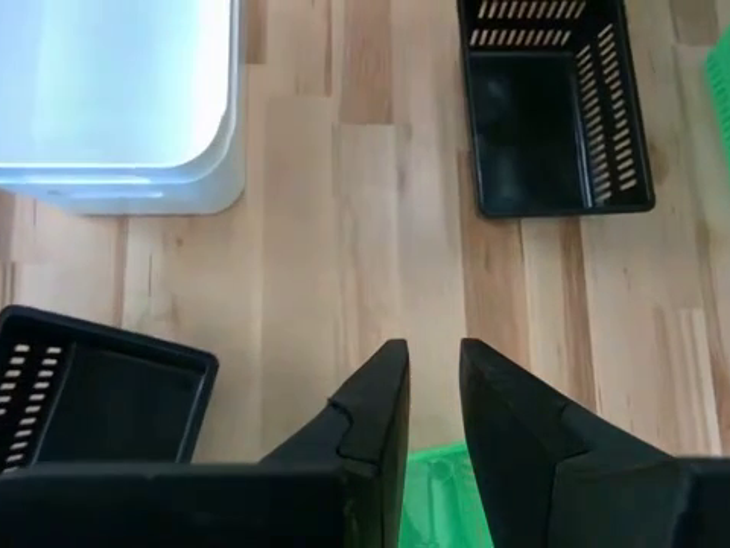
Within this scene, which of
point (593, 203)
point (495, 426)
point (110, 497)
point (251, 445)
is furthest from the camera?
point (593, 203)

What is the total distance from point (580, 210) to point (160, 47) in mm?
293

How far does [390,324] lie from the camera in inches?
13.17

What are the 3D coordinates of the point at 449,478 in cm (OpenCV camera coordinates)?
(5.5, 13.4, 31.8)

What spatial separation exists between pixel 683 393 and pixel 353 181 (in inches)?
11.00

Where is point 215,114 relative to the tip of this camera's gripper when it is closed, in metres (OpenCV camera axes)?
(-0.091, -0.099, 0.140)

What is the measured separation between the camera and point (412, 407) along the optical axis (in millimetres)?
326

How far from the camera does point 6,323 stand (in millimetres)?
266

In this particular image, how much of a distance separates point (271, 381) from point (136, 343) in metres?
0.088

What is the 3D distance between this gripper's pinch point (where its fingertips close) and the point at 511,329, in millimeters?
245

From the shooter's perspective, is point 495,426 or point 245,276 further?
point 245,276

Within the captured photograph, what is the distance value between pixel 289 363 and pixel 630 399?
0.779ft

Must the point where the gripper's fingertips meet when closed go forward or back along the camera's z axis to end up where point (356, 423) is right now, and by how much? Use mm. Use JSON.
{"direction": "back", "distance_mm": 41}

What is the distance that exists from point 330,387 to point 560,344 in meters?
0.162

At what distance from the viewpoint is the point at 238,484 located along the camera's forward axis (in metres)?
0.035

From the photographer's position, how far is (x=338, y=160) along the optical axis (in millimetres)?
352

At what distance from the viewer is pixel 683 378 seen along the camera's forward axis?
33.7 centimetres

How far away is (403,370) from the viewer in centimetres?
8.7

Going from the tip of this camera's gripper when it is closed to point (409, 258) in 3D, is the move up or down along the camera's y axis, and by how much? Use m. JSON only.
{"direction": "up", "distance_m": 0.031}

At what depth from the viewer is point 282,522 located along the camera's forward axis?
0.036m

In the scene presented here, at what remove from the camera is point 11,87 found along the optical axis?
0.290m

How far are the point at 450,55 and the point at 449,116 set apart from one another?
0.050 metres

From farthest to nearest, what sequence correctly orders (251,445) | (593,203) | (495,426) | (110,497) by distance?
(593,203), (251,445), (495,426), (110,497)

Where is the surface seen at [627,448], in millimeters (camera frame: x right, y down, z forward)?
(32, 22, 58)

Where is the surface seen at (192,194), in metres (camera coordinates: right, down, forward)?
(-0.099, -0.046, 0.289)

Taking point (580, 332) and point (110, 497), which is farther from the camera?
point (580, 332)
